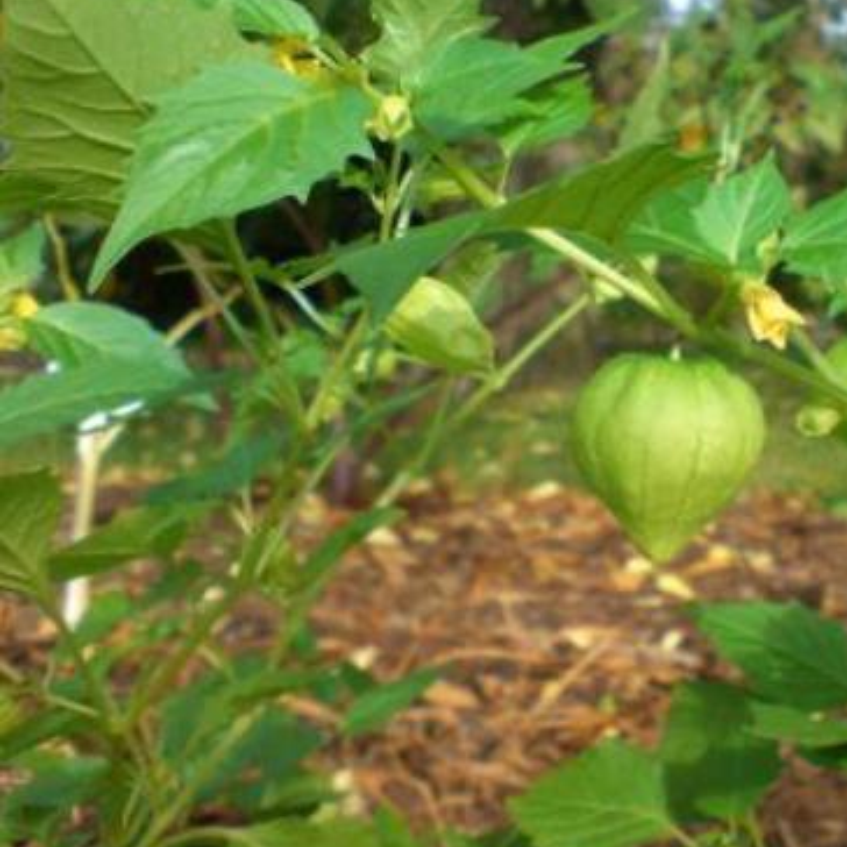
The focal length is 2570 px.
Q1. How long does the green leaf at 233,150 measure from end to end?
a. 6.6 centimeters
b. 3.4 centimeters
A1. a

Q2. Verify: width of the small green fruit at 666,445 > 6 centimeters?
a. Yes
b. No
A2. b

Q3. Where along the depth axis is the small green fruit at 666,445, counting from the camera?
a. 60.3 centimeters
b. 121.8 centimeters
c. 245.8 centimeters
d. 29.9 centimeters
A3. a

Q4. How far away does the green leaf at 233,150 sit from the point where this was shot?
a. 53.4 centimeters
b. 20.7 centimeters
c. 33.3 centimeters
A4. a

